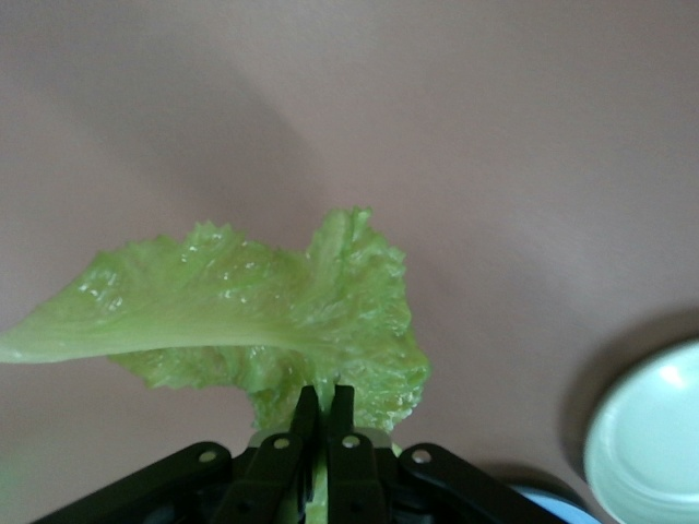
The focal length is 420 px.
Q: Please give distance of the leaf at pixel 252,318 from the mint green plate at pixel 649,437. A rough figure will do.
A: about 36 cm
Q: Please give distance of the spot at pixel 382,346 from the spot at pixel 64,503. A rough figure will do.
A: about 46 cm
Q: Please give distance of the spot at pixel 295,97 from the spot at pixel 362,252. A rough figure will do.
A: about 17 cm
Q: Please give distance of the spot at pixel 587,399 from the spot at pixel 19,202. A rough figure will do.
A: about 47 cm
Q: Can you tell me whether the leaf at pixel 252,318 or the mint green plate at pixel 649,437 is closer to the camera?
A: the leaf
